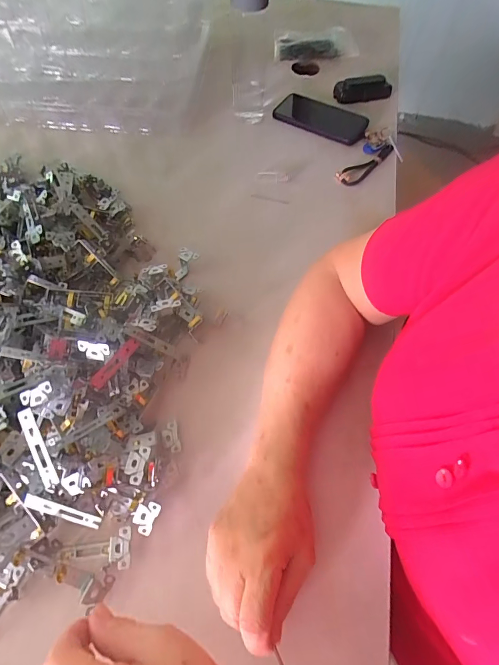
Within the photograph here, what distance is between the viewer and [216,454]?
0.384 metres

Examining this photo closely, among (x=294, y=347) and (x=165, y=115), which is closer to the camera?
(x=294, y=347)

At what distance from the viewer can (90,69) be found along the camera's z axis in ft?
1.875

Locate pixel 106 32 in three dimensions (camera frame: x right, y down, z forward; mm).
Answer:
(-206, -434, 514)

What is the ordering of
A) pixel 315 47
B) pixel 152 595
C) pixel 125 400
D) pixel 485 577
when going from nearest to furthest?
pixel 485 577 < pixel 152 595 < pixel 125 400 < pixel 315 47

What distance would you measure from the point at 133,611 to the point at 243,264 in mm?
419

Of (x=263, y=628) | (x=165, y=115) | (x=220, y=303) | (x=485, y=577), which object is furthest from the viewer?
(x=165, y=115)

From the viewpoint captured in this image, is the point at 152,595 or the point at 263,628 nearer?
the point at 263,628

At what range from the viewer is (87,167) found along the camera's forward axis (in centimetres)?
67.7

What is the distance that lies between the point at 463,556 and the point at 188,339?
0.323 meters

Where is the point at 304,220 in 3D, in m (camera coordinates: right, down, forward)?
(0.086, -0.177, 0.561)

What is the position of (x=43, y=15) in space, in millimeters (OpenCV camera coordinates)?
(-290, -446, 500)

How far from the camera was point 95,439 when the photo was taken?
1.142 feet

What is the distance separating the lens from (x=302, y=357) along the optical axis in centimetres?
36.0

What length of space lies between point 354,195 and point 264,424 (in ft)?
1.364

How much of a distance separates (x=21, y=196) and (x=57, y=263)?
9.1 centimetres

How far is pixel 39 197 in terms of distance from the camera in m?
0.503

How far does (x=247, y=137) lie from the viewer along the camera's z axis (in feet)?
2.221

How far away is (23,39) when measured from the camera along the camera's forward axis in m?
0.532

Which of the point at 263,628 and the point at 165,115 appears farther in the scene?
the point at 165,115

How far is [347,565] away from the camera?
0.339m

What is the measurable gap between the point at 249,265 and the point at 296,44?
0.601 m
